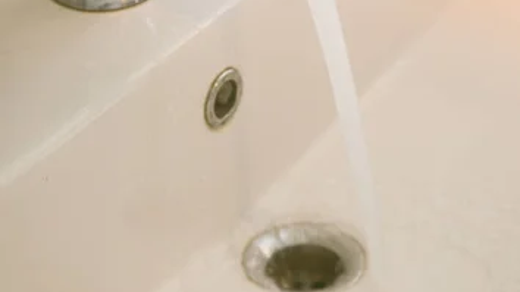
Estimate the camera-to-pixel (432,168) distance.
approximately 120cm
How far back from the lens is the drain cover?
approximately 115cm
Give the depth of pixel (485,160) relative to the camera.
approximately 121cm
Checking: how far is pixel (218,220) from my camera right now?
approximately 115cm
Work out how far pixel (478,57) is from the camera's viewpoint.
approximately 129cm
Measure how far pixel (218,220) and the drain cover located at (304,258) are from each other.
approximately 5cm
